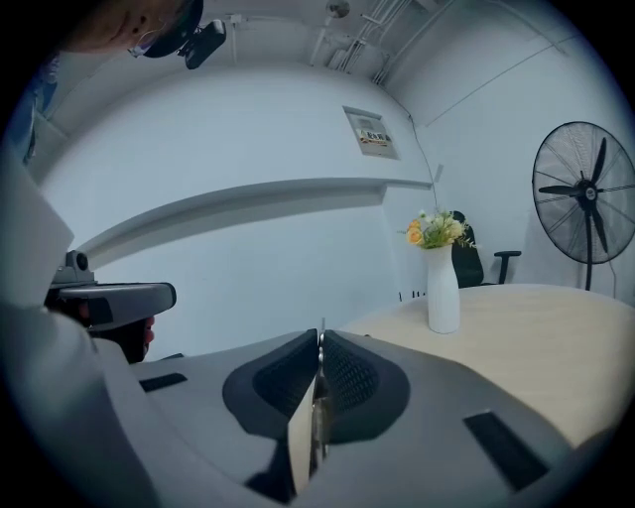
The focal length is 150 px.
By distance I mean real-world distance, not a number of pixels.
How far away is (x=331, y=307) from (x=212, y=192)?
3.330ft

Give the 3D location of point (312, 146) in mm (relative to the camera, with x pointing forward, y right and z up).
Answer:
(857, -61, 711)

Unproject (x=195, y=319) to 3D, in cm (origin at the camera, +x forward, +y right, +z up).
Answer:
(71.4, -77.2, -40.7)

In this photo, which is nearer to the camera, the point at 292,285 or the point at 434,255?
the point at 434,255

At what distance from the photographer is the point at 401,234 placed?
1.118 m

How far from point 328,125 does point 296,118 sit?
0.249 metres

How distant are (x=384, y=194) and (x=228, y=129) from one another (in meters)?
1.244

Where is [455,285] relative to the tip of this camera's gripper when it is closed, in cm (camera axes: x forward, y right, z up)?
(21.1, 37.0, -3.1)

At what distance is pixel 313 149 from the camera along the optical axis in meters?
0.857

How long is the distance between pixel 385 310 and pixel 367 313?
533 mm

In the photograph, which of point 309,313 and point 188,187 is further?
point 309,313

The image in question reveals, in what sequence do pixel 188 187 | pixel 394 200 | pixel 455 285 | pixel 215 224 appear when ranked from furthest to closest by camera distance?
pixel 394 200 → pixel 215 224 → pixel 188 187 → pixel 455 285

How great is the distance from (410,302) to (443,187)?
4.587 feet

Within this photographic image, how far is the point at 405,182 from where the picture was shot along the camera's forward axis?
44.82 inches

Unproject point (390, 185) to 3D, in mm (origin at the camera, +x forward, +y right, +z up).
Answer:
(1115, 576, 577)

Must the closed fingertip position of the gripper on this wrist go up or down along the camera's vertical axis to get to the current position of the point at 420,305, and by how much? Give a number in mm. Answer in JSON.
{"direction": "down", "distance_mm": 160}

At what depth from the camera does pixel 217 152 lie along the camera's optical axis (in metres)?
0.666

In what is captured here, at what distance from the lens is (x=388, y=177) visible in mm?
1046

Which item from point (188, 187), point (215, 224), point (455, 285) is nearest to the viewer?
point (455, 285)

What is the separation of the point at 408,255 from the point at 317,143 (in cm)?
110.2

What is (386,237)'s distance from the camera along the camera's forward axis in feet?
3.932

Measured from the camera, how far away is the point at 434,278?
34.7cm

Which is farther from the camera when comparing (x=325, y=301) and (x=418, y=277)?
(x=418, y=277)

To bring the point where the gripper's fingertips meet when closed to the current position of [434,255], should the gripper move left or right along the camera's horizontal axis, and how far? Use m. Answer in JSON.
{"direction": "right", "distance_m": 0.305}

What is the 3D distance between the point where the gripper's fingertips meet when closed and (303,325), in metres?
0.931

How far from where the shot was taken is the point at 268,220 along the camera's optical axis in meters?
0.906

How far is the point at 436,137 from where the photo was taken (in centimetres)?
110.3
